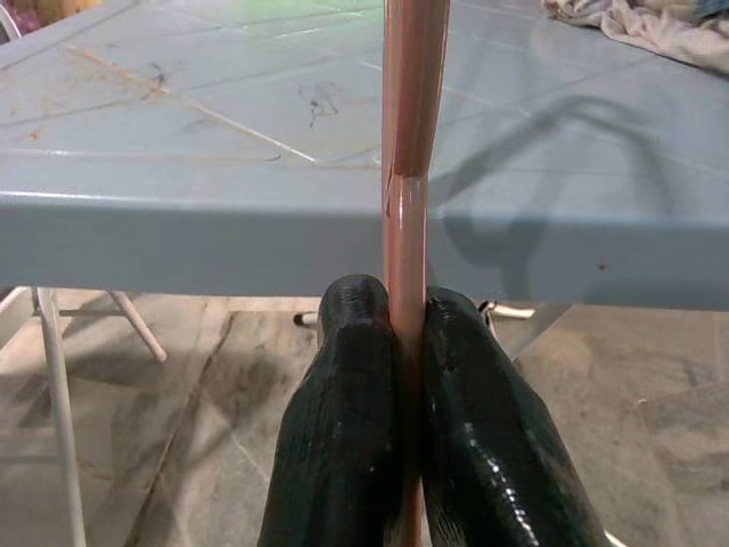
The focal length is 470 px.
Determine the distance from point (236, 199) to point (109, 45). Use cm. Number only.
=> 21
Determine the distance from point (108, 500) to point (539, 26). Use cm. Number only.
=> 94
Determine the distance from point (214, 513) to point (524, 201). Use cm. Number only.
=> 82
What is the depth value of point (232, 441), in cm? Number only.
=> 88
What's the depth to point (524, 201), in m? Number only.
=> 0.17
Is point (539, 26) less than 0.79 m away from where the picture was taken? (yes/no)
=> Yes.
